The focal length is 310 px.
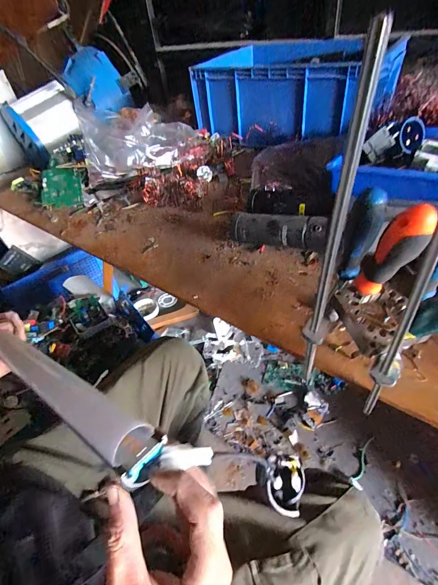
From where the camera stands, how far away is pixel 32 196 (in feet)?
2.65

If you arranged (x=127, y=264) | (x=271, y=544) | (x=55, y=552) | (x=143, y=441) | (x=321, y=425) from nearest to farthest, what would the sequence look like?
(x=143, y=441), (x=55, y=552), (x=271, y=544), (x=127, y=264), (x=321, y=425)

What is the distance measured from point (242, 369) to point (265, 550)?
2.670 feet

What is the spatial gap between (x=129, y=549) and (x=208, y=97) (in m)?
0.96

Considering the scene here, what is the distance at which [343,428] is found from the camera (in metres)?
1.01

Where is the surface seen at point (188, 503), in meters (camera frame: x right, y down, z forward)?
(-0.019, 0.132, 0.193)

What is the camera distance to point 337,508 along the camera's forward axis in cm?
42.7

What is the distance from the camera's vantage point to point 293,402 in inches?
42.53

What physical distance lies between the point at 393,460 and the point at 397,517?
14.6cm

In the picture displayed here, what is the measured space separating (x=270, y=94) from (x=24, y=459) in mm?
895

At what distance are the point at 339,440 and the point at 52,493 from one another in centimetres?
86.0

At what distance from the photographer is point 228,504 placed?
1.404ft

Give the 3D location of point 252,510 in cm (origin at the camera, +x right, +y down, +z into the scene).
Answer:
(4.5, 29.5, 42.0)

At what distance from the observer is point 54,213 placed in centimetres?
74.3

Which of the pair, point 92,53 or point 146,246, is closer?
point 146,246

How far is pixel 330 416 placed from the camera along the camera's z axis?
1040 millimetres

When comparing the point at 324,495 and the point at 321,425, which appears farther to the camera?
the point at 321,425

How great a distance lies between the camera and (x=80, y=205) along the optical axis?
2.421 feet

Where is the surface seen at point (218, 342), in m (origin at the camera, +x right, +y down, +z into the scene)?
(-0.003, 0.207, 1.285)

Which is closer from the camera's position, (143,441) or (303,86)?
(143,441)

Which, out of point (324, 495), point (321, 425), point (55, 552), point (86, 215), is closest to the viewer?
point (55, 552)

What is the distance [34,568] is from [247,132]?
915mm

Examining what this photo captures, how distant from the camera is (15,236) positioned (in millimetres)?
1276
